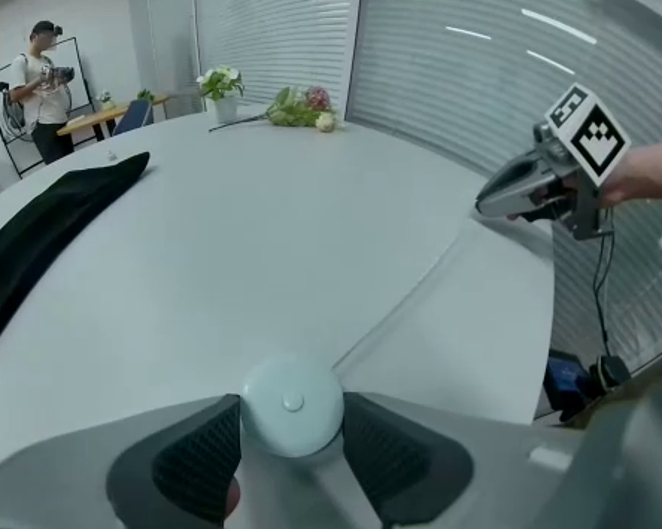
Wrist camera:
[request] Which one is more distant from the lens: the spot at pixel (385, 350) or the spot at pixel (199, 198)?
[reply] the spot at pixel (199, 198)
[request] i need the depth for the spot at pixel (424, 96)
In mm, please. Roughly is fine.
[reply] 494 mm
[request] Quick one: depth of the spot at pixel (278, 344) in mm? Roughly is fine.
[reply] 127 mm
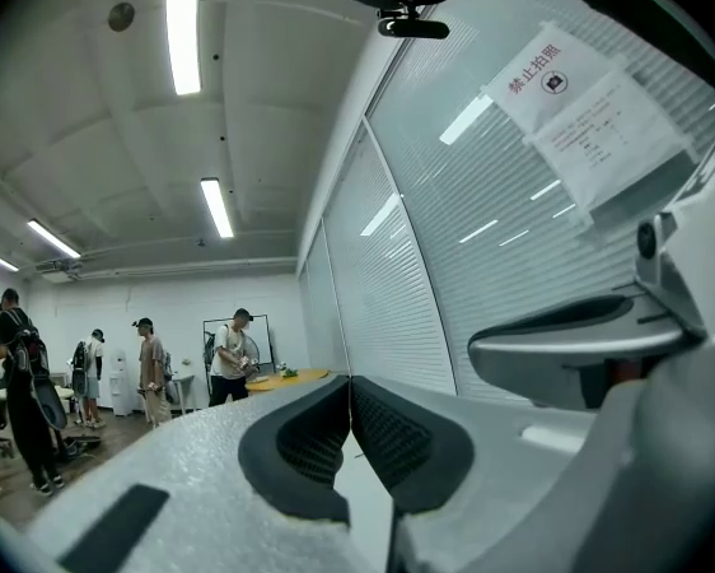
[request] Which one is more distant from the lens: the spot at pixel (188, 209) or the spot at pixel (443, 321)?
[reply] the spot at pixel (188, 209)
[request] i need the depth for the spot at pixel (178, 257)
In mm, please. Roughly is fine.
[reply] 2854 mm
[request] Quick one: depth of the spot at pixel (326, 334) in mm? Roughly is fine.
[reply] 2179 mm
